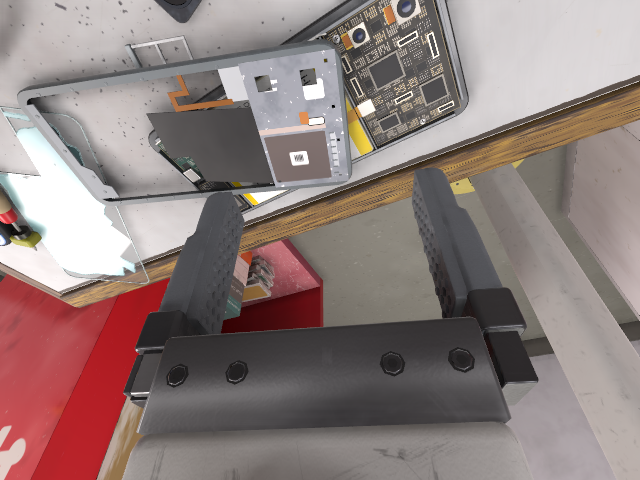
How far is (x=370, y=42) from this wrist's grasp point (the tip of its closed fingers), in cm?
7.5

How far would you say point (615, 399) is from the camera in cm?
45.8

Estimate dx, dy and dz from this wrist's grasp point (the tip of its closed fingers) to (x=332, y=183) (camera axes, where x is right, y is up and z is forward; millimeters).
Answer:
(6, 15, 59)

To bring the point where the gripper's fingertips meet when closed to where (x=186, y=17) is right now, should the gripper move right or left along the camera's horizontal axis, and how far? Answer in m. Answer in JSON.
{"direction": "left", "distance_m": 0.058}

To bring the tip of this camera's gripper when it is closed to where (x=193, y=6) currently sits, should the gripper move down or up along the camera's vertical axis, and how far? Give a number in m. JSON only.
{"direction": "up", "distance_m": 0.081}

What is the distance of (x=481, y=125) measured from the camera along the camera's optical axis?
17.9cm

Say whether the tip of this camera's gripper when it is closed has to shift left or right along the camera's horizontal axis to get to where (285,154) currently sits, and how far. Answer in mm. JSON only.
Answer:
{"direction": "left", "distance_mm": 20}

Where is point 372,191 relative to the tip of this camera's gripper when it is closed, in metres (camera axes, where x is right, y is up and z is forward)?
(0.033, 0.014, 0.081)

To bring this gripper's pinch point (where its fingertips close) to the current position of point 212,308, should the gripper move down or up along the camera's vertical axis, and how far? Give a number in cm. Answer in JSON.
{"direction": "down", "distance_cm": 3.8}

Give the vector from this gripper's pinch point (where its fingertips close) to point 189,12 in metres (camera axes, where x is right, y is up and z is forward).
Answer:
(-0.057, 0.079, 0.009)

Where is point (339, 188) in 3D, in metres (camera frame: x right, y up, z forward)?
(0.013, 0.033, 0.212)

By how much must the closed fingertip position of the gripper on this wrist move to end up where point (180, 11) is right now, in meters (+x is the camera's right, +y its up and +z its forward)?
(-0.060, 0.079, 0.009)

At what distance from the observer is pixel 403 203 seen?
1156 millimetres

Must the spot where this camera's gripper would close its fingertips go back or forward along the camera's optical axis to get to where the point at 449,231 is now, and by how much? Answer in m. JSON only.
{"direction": "back", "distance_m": 0.033}

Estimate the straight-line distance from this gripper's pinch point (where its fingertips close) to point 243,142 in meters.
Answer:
0.069

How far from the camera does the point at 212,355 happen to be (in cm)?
7.0

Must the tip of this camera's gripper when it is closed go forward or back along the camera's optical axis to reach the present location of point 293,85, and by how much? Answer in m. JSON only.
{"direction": "forward", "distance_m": 0.021}

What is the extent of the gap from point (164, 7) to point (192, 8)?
0.012 meters
